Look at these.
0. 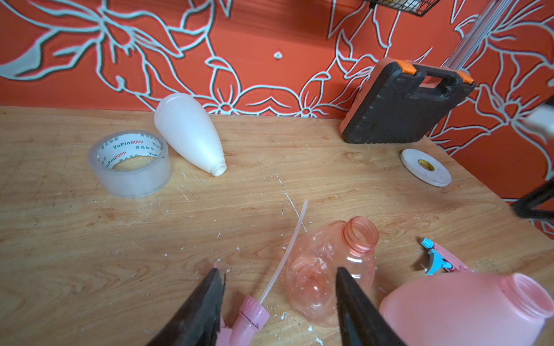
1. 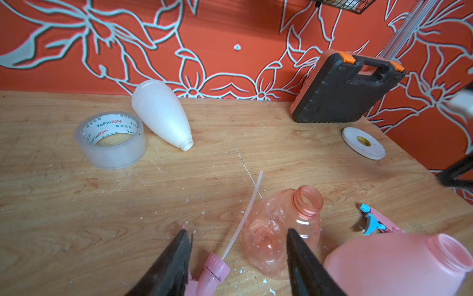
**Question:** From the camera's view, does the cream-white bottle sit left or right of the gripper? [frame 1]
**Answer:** Left

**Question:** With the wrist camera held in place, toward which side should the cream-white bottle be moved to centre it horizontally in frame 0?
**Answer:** Right

